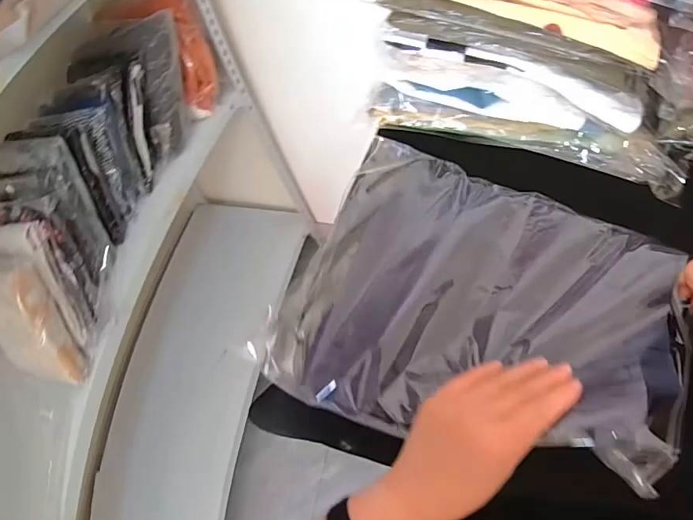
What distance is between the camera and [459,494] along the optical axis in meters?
0.282

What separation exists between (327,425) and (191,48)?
72.0 cm

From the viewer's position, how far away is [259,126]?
113.7 centimetres

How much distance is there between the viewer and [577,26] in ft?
1.230

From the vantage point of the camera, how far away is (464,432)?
28.7 cm

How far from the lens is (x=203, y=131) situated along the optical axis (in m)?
0.877

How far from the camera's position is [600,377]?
0.996ft

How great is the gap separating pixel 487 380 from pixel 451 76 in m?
0.321

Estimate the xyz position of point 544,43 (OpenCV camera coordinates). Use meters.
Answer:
(0.177, -0.214, 0.404)

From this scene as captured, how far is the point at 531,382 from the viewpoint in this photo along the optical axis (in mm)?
307

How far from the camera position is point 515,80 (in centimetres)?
45.6

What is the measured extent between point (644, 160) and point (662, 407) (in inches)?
11.13

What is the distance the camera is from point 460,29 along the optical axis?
0.433 m

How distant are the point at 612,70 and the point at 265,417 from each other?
48.8 centimetres

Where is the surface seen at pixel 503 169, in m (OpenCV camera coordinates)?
(0.188, -0.113, 0.560)

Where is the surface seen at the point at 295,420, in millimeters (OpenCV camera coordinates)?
(-51, 141, 418)
